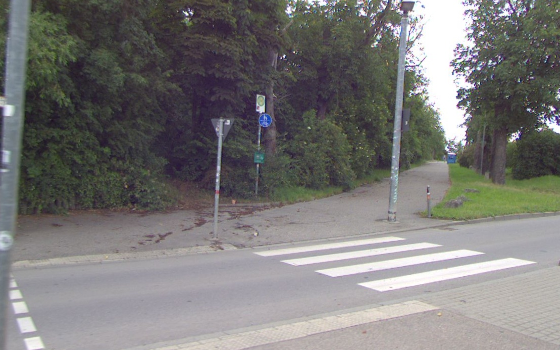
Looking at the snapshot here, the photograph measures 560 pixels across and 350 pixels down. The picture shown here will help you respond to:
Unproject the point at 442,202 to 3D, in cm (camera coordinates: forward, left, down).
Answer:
(1661, -529, 88)

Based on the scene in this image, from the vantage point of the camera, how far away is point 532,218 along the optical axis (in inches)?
600

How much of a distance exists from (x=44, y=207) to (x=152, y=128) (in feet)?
14.7

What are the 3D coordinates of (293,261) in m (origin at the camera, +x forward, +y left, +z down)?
(7.95, -0.20, 1.33)

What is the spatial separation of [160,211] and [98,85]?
348 centimetres

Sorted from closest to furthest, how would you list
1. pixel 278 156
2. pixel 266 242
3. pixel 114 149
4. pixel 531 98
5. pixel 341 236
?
pixel 266 242, pixel 341 236, pixel 114 149, pixel 278 156, pixel 531 98

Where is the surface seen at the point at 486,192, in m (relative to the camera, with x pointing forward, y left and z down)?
(20.66, -8.35, 0.70)

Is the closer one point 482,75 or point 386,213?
point 386,213

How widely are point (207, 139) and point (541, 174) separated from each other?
2636 centimetres

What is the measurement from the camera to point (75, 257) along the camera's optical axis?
803 centimetres

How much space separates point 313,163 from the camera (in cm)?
1996

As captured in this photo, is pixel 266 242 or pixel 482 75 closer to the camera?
pixel 266 242

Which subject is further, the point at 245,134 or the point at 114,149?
the point at 245,134

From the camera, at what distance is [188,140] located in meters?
16.3

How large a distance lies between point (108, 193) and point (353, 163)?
16295 mm

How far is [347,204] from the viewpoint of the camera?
1612cm

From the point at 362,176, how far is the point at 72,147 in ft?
62.5

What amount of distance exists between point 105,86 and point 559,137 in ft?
111

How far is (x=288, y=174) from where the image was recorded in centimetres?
1949

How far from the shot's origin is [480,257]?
8654 mm

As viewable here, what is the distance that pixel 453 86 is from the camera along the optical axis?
32.6 metres

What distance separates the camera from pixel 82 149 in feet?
39.6

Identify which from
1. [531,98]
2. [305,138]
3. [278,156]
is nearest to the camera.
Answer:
[278,156]
